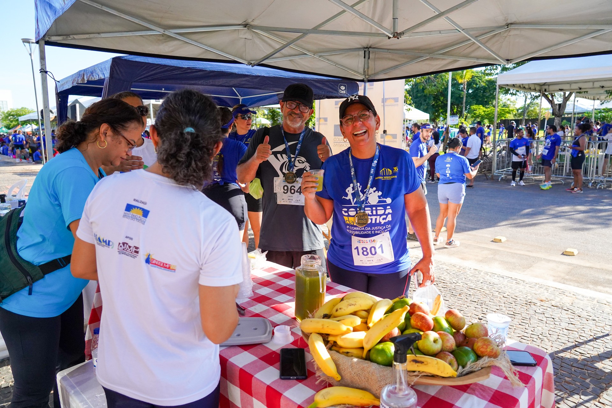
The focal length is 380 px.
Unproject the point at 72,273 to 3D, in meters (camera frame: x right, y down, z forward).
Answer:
(-0.83, 0.25, 1.35)

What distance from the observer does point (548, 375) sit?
1.49 metres

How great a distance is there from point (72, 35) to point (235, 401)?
2.98 m

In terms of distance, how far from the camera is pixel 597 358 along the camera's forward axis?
3.01 m

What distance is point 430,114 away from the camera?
134 ft

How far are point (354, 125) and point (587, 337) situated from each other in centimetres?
290

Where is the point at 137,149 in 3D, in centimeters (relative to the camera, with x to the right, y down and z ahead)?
(-168, -54, 379)

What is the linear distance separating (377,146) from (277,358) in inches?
57.3

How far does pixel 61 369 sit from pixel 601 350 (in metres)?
3.91

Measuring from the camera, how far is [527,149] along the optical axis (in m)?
12.3

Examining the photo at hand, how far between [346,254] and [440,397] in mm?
1194

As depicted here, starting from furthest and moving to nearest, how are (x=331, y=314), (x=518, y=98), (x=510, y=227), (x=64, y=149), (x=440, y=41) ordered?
(x=518, y=98) > (x=510, y=227) > (x=440, y=41) > (x=64, y=149) > (x=331, y=314)

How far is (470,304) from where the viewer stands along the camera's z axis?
4.00 m

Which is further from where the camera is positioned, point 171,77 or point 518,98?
point 518,98

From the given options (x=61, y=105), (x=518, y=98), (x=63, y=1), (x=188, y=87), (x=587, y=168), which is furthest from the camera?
(x=518, y=98)

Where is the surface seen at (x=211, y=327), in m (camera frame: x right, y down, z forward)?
(-0.28, 0.37, 1.13)

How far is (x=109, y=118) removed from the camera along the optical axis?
178 centimetres

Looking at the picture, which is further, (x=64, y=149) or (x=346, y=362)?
(x=64, y=149)

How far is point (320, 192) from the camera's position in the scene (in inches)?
98.4

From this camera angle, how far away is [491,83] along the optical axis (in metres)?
41.4

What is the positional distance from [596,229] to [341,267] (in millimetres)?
6952

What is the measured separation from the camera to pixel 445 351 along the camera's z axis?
122 centimetres

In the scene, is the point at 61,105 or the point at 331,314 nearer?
the point at 331,314
